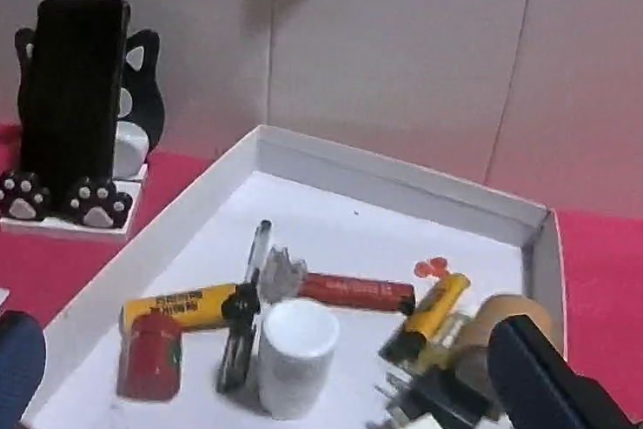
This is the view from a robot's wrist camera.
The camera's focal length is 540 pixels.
Which side of the yellow tube at 182,306, right or left in the camera view, faces away from the yellow lighter?
a) left
b) right
a
If one person said the yellow lighter is left of the white cup and another said the white cup is left of the yellow lighter, which claim would be right, the second claim or the first claim?
a) the first claim
b) the second claim
b
In a depth map where nearer surfaces are rendered brighter, which of the white cup or the phone would appear brighter?
a) the phone
b) the white cup
b
Suppose the lens faces south horizontally: is the yellow tube at 182,306 more to the east or west of the image centre?
a) east
b) west
a
Which side edge, left or right, would the phone leave the frame through if it took the shortest horizontal path out?
a) left
b) right
a
Suppose a tracker confused the two and placed the red tube at 357,293 at the phone's location. In the image, is its error toward the right or left?
a) left
b) right
a
